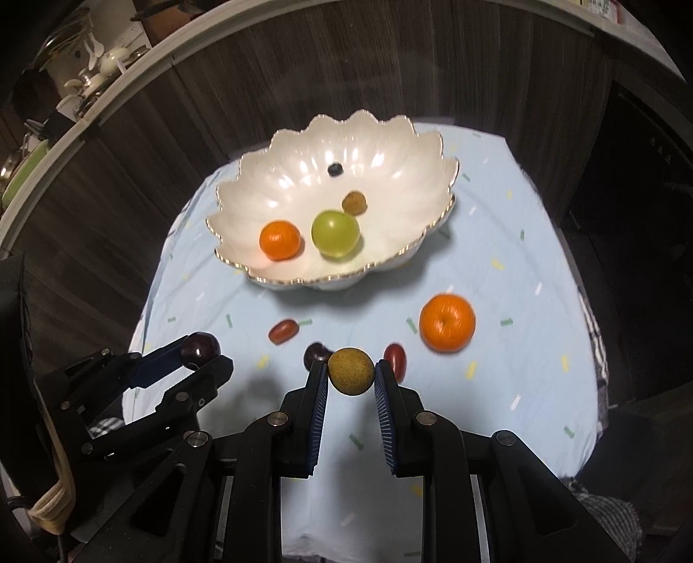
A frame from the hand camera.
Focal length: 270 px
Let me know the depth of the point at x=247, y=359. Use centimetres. 25.3 centimetres
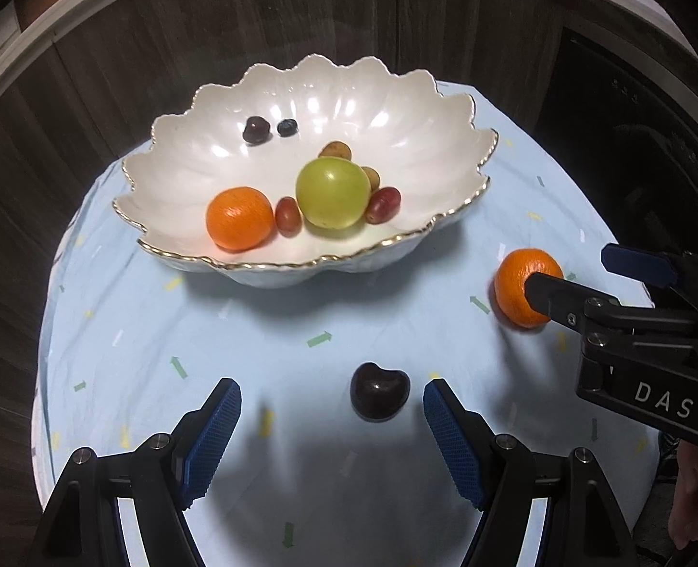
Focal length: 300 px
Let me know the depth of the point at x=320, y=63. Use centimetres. 25.9 centimetres
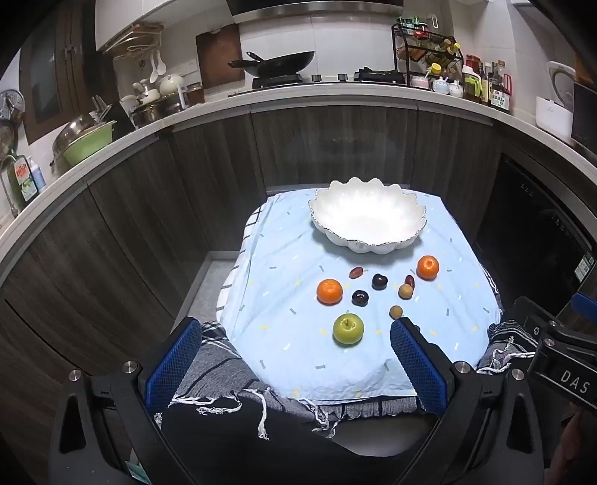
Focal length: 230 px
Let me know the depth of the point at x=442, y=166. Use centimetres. 73.0 centimetres
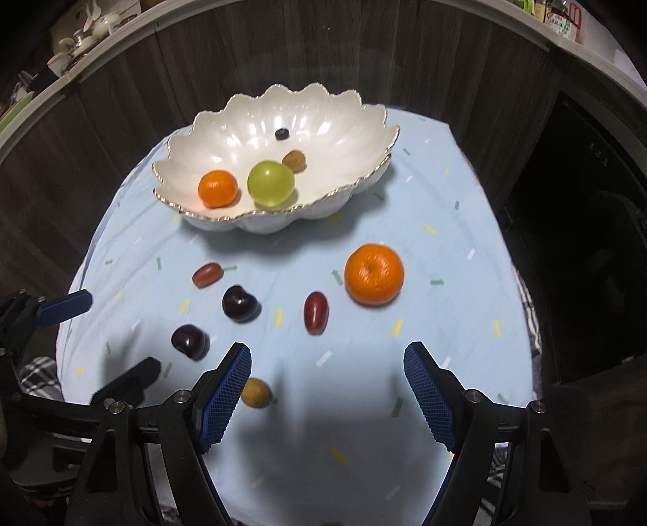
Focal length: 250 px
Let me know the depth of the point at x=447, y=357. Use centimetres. 17.8 centimetres
